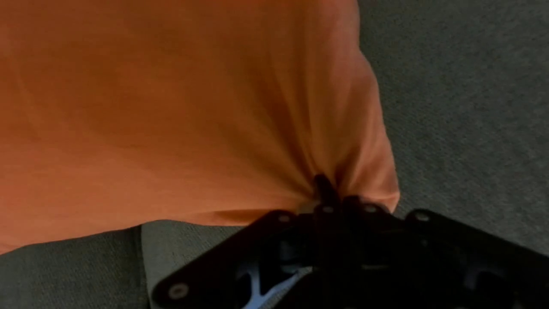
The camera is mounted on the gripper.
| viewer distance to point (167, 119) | 7.4 in. |
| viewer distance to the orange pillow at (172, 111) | 7.4 in. |
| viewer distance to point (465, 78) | 9.2 in. |
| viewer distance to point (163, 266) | 12.0 in. |
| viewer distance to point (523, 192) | 8.0 in. |
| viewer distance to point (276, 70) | 7.1 in. |
